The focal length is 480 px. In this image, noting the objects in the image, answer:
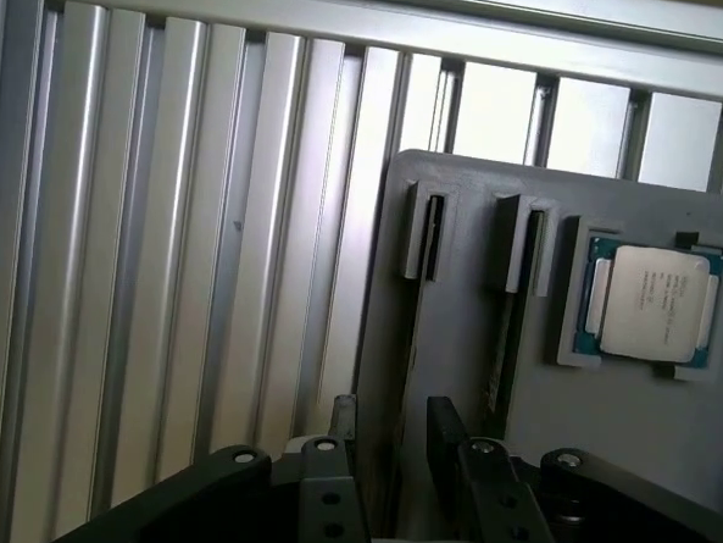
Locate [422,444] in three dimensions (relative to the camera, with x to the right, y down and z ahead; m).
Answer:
(0.025, 0.071, 0.196)

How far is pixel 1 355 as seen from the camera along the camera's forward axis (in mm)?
194

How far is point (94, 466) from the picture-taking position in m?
0.20

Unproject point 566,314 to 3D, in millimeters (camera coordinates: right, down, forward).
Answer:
(78, 16, 184)

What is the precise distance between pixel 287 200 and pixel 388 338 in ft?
0.23

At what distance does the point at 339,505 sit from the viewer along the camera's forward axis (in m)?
0.08

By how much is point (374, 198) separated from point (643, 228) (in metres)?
0.11

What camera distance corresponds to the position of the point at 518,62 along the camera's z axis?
19.7 cm

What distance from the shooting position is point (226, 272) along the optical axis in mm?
199

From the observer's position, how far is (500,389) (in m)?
0.18

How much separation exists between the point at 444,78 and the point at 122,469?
21.2cm

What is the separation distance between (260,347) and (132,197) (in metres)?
0.08

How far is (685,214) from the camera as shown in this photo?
0.640 feet

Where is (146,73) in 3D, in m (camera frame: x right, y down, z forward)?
(-0.088, -0.081, 0.194)

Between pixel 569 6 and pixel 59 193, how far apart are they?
8.74 inches

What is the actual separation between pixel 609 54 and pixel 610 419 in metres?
0.15

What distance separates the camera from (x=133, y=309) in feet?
0.64

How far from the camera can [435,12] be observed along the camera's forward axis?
200 millimetres
